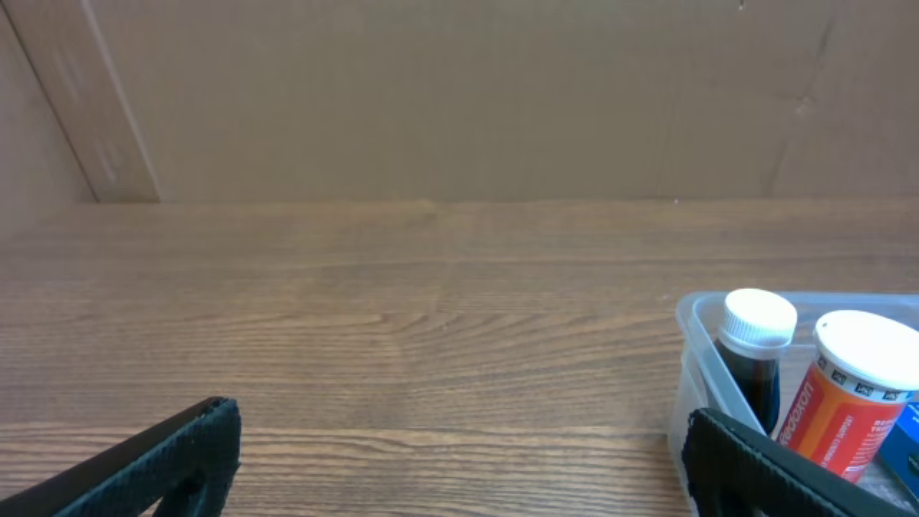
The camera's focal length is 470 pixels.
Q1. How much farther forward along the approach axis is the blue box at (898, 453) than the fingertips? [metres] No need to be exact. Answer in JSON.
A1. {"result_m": 0.11}

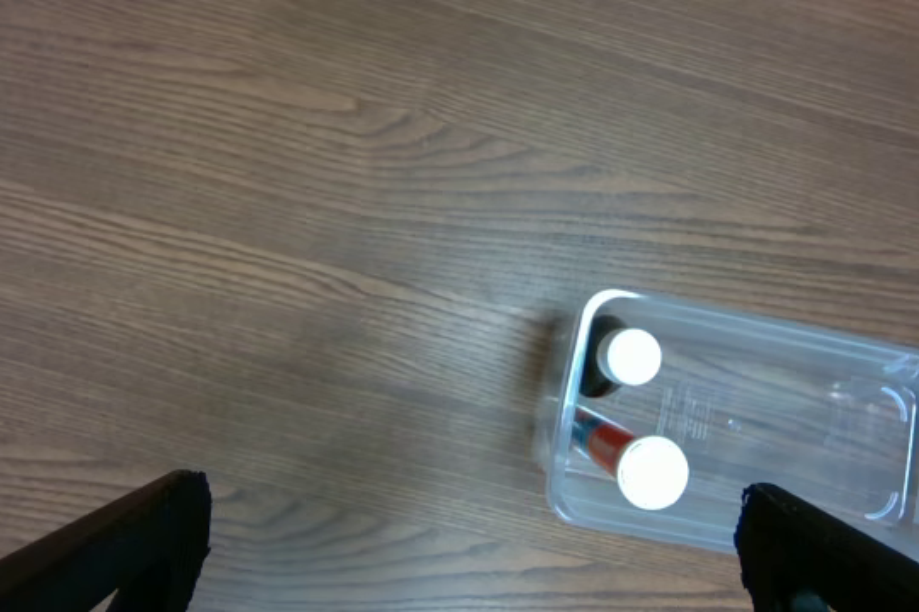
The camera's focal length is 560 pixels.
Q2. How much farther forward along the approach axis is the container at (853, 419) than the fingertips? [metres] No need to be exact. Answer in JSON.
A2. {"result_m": 0.27}

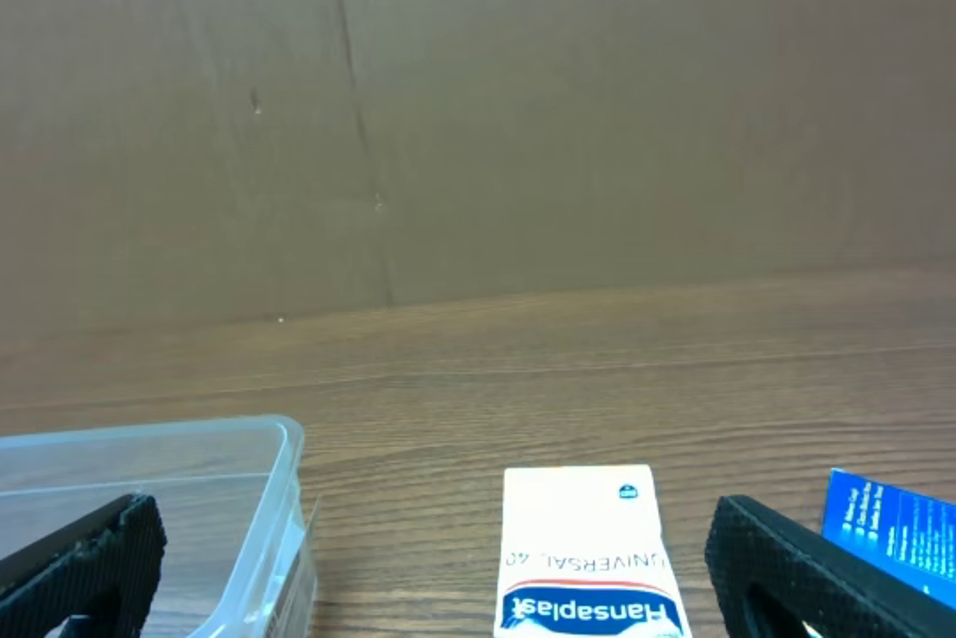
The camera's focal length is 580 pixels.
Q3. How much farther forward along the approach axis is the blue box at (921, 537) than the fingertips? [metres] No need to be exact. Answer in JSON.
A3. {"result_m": 0.12}

